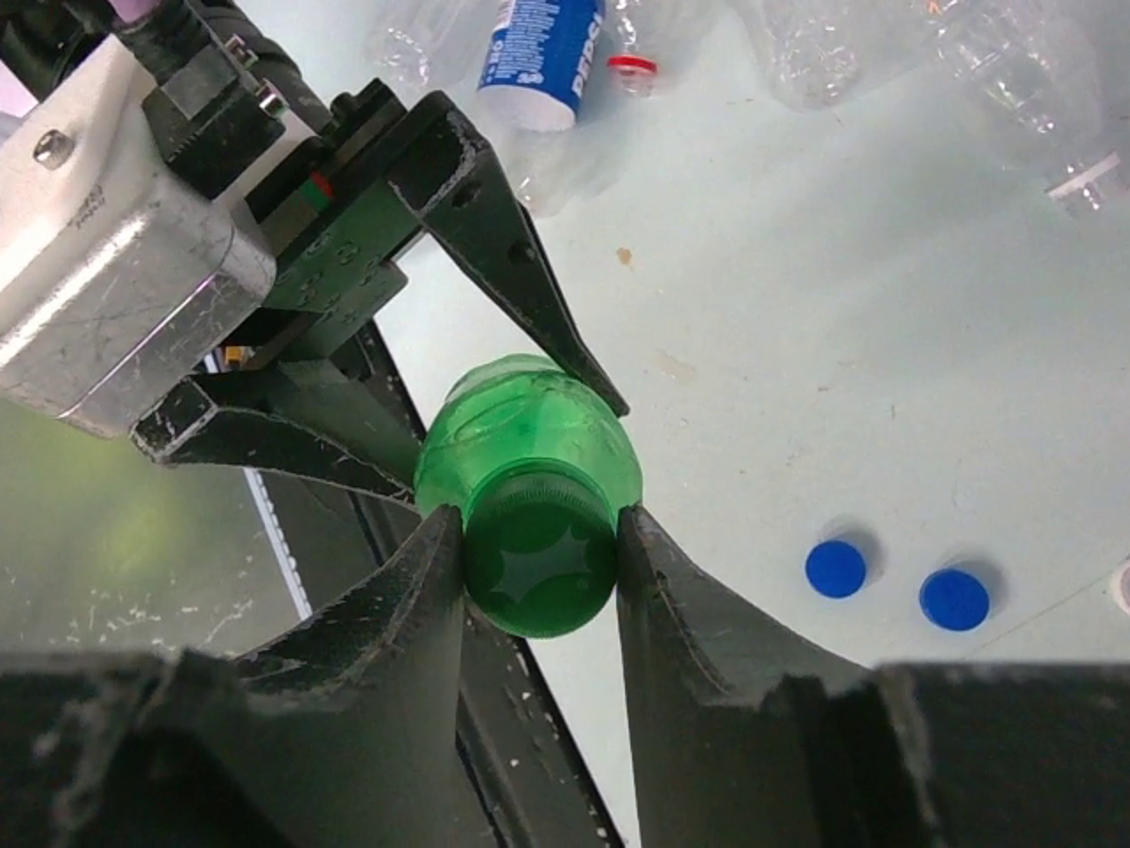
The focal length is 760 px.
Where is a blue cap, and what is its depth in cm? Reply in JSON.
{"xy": [952, 596], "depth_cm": 37.4}
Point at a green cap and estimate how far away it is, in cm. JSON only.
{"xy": [541, 525], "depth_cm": 14.1}
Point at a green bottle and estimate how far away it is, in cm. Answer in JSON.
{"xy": [530, 458], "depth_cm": 15.6}
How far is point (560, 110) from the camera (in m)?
0.462
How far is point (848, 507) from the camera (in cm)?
40.4
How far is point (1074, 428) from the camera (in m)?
0.374
